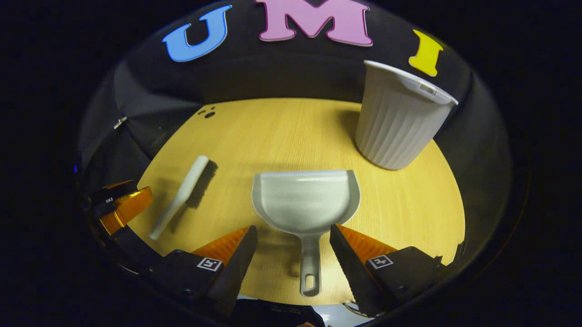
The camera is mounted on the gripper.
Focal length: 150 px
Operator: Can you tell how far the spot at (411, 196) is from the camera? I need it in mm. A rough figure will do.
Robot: roughly 258 mm
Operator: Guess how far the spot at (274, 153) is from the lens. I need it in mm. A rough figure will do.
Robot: roughly 365 mm
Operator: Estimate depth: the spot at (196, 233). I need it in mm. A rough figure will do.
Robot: roughly 229 mm
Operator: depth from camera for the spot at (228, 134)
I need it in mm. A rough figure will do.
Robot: roughly 424 mm
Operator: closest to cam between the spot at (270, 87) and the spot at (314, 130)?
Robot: the spot at (314, 130)
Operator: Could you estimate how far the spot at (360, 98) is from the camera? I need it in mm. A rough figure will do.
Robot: roughly 477 mm
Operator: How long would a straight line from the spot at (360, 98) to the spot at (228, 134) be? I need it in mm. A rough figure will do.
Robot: roughly 517 mm
